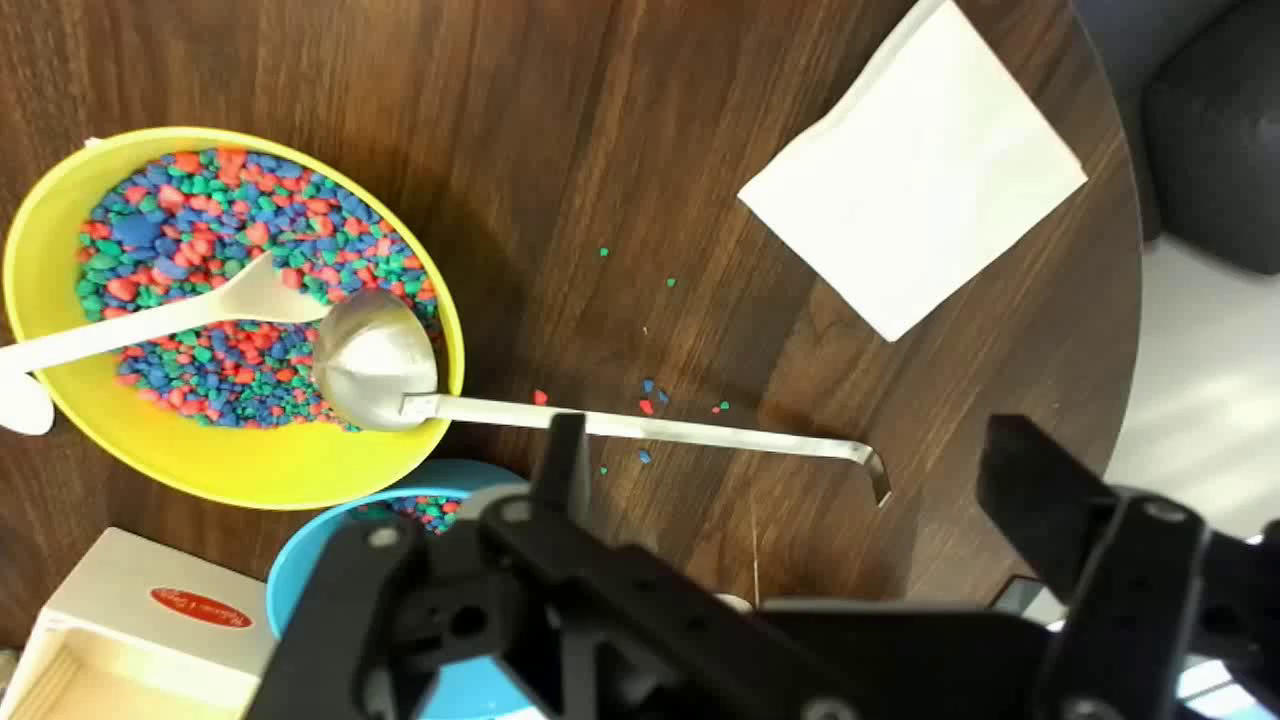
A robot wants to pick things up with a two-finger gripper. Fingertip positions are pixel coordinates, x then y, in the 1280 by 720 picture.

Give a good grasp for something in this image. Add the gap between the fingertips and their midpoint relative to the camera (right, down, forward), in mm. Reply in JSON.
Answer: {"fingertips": [[719, 454], [746, 378]], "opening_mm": 52, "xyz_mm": [48, 30, 408]}

